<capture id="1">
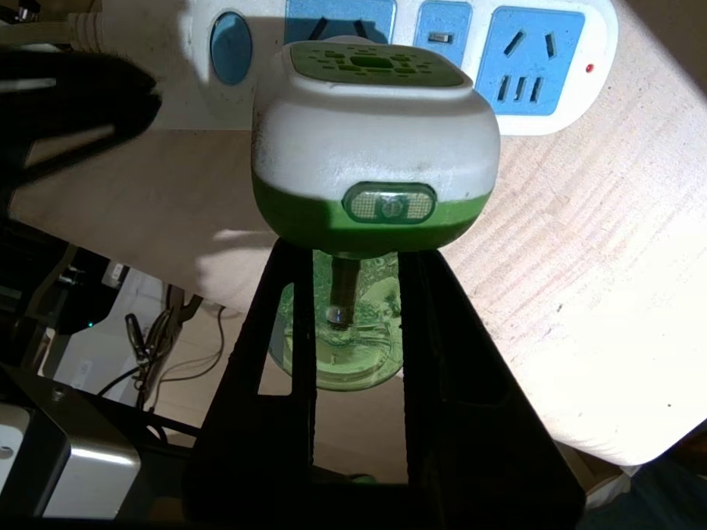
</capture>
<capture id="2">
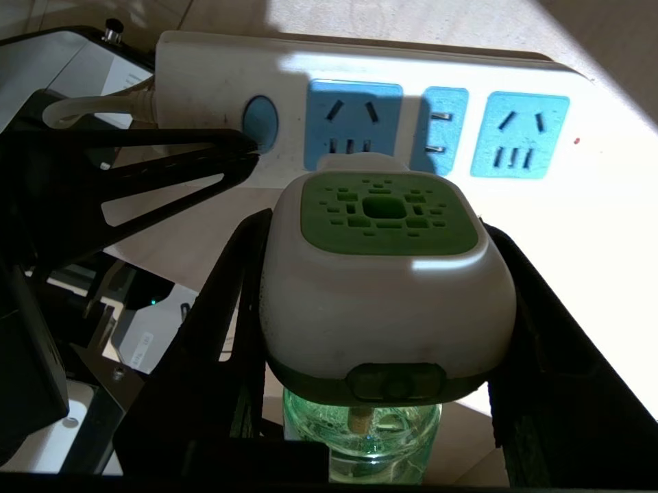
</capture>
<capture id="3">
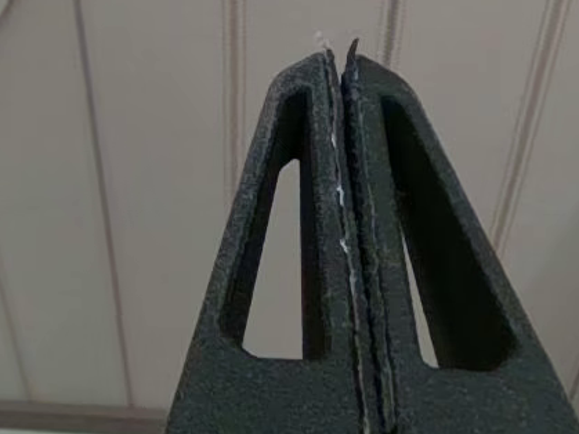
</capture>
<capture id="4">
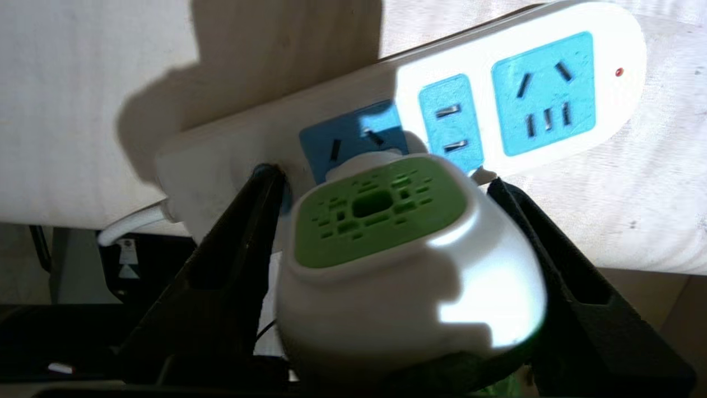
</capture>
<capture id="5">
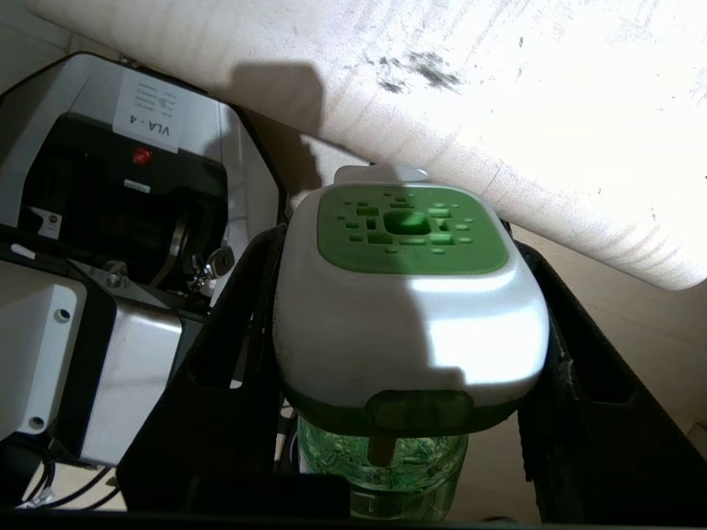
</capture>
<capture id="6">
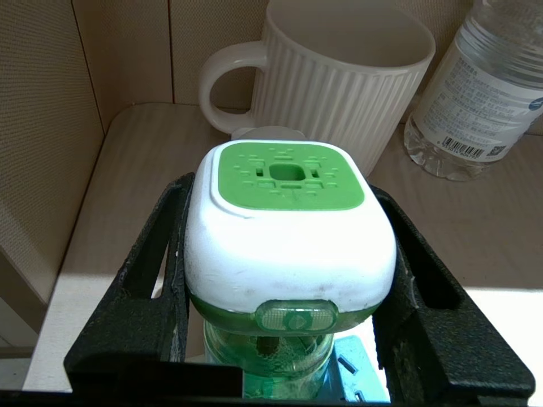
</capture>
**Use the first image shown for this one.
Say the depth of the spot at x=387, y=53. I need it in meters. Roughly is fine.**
0.11

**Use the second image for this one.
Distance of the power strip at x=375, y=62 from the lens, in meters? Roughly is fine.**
0.16

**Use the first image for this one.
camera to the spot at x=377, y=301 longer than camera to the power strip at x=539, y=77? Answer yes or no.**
no

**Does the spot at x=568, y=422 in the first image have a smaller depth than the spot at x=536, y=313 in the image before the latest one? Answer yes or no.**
no

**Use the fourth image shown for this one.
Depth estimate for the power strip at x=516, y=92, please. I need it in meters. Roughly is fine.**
0.14

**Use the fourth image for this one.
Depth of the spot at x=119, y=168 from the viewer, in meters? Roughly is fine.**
0.16

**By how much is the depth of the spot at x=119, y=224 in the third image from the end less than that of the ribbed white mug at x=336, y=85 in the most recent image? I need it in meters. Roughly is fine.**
0.03

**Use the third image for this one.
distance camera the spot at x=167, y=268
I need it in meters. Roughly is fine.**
0.92

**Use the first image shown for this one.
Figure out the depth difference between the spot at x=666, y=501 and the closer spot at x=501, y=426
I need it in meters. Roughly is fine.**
1.11

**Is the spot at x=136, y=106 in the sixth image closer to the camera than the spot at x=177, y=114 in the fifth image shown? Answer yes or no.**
yes

